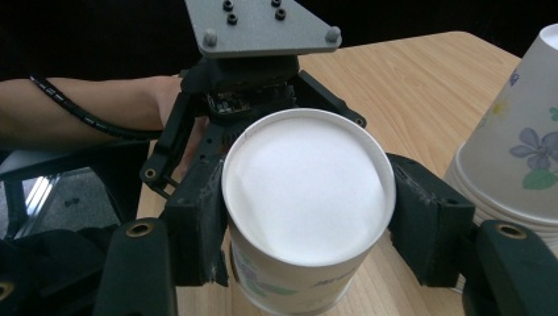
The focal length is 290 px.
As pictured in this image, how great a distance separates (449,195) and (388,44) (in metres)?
0.556

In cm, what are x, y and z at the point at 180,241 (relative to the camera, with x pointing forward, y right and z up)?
(7.0, -2.4, -2.1)

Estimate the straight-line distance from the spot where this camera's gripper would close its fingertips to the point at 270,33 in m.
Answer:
0.059

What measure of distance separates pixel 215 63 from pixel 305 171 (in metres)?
0.081

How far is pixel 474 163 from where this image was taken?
16.4 cm

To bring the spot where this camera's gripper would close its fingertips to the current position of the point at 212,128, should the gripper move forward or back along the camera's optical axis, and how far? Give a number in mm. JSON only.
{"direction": "forward", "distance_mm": 49}

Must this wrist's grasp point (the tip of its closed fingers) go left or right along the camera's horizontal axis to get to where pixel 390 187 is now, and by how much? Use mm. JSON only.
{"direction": "right", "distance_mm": 24}

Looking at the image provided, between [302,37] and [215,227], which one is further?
[302,37]

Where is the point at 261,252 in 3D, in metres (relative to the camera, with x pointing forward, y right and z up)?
(0.075, -0.004, -0.025)

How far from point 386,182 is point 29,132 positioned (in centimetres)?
35.1

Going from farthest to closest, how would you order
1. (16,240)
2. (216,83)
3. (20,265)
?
(16,240)
(20,265)
(216,83)

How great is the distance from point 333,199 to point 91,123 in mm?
279

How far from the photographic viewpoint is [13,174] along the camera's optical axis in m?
0.405

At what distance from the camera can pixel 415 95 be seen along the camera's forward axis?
0.417 metres

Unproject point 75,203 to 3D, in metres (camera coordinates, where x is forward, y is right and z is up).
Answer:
(1.158, -0.827, -0.187)

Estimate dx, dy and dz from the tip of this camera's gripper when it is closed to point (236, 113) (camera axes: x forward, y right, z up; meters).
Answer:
(0.046, -0.032, 0.031)

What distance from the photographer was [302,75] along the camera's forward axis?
0.176m

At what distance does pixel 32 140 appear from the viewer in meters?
0.296

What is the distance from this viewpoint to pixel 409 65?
0.483 m

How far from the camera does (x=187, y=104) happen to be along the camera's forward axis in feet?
0.539

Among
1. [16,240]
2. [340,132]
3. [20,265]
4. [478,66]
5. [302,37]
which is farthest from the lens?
[478,66]

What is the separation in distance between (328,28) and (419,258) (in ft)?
0.316

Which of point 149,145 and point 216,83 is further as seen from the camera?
point 149,145

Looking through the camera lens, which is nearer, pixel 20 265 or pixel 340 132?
pixel 340 132

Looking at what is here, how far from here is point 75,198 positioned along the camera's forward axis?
118.1cm

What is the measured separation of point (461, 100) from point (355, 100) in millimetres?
145

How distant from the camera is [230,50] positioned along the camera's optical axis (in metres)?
0.111
